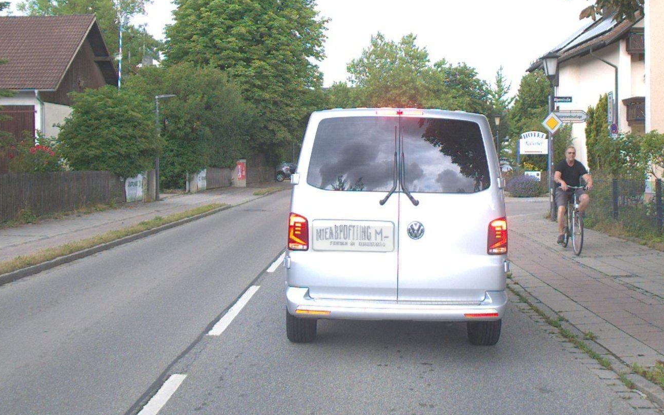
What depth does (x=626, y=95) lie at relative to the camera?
38442 mm

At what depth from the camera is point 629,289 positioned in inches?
391

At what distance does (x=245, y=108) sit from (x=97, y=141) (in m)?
20.1

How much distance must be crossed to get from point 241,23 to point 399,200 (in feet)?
150

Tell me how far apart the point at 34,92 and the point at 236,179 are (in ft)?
42.5

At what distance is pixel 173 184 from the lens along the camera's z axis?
38.8 m

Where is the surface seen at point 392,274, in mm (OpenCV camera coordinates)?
(467, 491, 6347)

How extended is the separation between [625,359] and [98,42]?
4423 centimetres

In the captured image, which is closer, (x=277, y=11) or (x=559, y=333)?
(x=559, y=333)

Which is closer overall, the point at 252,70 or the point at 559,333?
the point at 559,333

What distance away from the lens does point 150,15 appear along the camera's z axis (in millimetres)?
49344

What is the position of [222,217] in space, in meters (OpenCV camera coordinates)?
(-3.09, 0.28, 23.55)

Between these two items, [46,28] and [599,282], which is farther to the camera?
[46,28]

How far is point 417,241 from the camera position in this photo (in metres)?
6.40

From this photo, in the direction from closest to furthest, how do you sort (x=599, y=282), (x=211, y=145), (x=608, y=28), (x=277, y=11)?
(x=599, y=282), (x=608, y=28), (x=211, y=145), (x=277, y=11)

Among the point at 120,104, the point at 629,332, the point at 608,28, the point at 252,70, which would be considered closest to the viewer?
the point at 629,332

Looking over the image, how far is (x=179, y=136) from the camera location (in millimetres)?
37698

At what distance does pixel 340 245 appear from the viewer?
640 centimetres

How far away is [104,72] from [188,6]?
22.0ft

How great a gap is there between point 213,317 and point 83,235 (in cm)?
914

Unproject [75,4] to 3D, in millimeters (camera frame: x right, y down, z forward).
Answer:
(-14579, -11024, 47114)

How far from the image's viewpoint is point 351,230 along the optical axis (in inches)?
254

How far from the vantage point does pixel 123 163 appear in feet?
85.0
